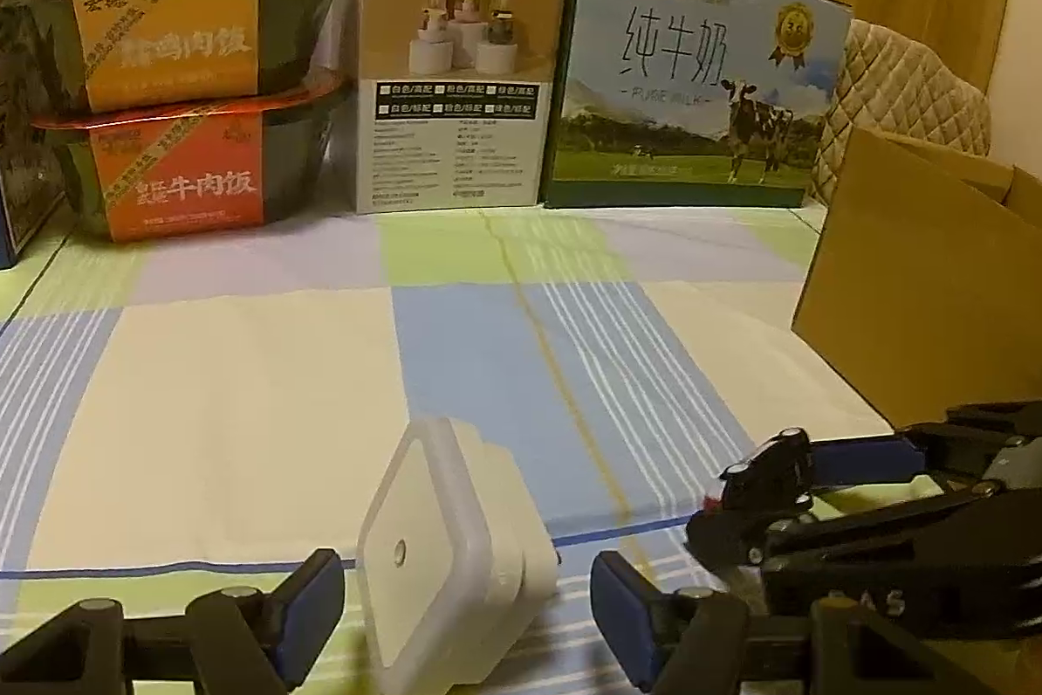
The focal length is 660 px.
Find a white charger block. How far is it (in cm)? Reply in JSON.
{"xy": [459, 566], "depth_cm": 13.1}
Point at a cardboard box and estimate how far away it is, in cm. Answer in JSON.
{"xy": [696, 69], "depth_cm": 41.2}
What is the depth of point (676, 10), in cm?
37.9
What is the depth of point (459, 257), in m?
0.377
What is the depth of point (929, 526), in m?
0.132
